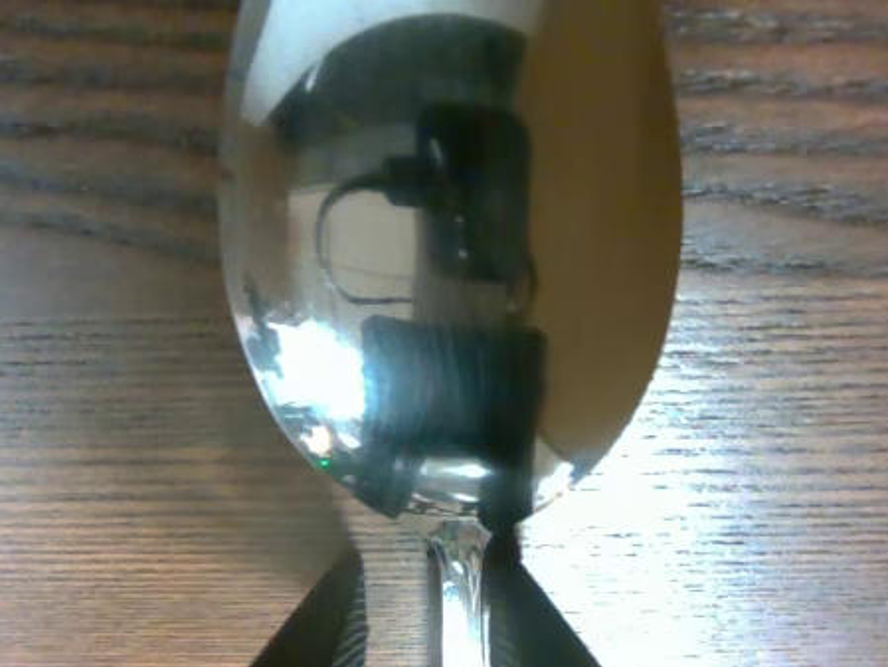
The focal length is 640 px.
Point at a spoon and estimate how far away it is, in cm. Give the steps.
Location: (451, 214)
Edges: (248, 356), (657, 356)
Size in pixels = 657 − 248 = 409 px
True size ≈ 4.2 cm
Depth = focal length × true size ÷ size in pixels = 640 × 4.2 ÷ 409 = 6.6 cm
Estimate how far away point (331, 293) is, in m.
0.063
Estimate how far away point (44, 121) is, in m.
0.063
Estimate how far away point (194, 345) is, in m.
0.075
